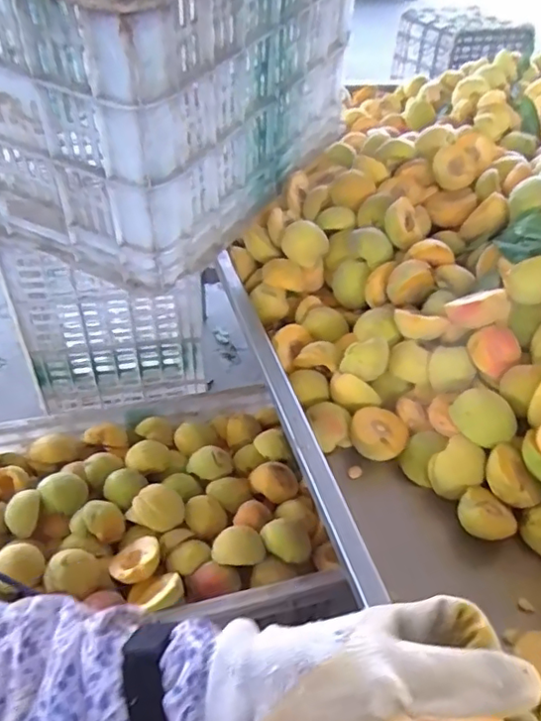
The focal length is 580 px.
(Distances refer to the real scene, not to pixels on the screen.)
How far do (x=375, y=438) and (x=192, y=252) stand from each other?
0.30 meters

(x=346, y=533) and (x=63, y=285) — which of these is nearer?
(x=346, y=533)

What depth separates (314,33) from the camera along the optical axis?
2.743ft

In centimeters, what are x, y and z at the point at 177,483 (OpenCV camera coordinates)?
(-11.9, 16.1, 73.6)

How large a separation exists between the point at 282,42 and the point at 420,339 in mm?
389

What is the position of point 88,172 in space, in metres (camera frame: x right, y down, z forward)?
(-0.183, -0.181, 0.639)

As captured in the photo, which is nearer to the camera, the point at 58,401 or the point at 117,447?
the point at 117,447

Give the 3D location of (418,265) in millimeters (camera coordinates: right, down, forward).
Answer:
(169, -101, 696)

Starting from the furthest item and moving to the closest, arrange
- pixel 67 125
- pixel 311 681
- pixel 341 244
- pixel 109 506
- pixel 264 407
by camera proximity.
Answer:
pixel 264 407, pixel 341 244, pixel 109 506, pixel 67 125, pixel 311 681

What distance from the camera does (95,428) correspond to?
808 mm

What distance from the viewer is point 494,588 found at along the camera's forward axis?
1.720ft

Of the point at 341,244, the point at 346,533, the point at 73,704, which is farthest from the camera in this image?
the point at 341,244

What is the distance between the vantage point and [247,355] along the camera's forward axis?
1.41 meters

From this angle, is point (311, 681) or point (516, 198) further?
point (516, 198)

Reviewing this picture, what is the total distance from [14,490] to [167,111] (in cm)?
47.3

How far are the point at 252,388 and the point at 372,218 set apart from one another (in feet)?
0.99

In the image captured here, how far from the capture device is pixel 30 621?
11.03 inches

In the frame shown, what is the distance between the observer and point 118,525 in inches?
27.00

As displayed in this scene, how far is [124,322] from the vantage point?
91.1 centimetres

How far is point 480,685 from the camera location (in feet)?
0.74

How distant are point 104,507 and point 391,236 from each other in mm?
476

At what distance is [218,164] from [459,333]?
333 millimetres

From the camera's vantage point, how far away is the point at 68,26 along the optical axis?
564 mm
